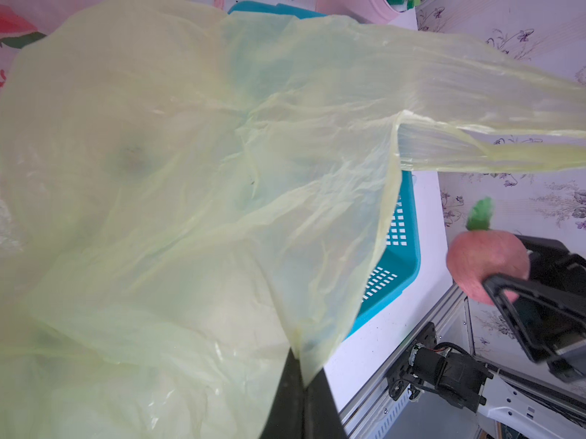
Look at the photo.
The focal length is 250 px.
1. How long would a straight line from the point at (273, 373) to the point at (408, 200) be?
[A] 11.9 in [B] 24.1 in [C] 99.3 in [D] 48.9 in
A
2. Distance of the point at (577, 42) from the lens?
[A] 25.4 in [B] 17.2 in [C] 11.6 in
B
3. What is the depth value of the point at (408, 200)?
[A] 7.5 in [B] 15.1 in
B
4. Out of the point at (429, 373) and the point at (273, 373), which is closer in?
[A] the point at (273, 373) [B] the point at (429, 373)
A
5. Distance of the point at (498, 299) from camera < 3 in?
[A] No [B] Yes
A
